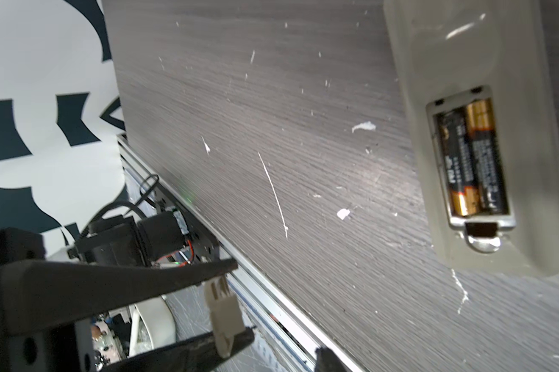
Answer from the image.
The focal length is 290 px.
Turn the photo upside down with a half-turn. Is the aluminium rail @ x=308, y=337 then to the left or right of the remote control @ x=462, y=29?
Right.
If a portrait-mode effect kept the foreground crisp and blurred the background, which of the aluminium rail @ x=308, y=337 or the remote control @ x=462, y=29 would end up sharper?
The remote control.
If a cloth were dragged sideways across the view toward the right, which would be the final one it met, the aluminium rail @ x=308, y=337 or the remote control @ x=462, y=29?
The remote control.
In a depth map from this camera where larger values mean farther, would the aluminium rail @ x=308, y=337 have a larger value than the remote control @ x=462, y=29?
Yes.
